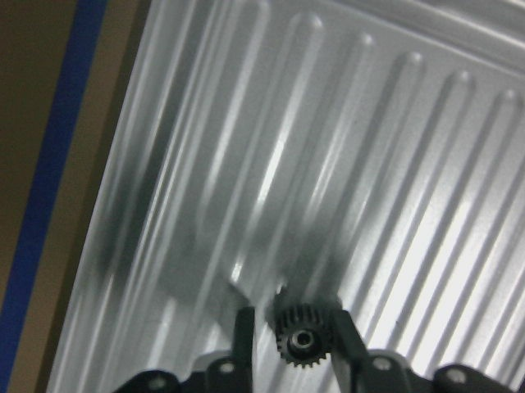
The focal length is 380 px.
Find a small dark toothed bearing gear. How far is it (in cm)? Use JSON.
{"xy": [303, 335], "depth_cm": 14.6}
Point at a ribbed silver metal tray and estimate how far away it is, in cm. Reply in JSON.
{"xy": [316, 147], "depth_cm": 14.4}
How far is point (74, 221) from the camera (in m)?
0.15
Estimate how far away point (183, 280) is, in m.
0.15
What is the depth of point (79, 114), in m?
0.14
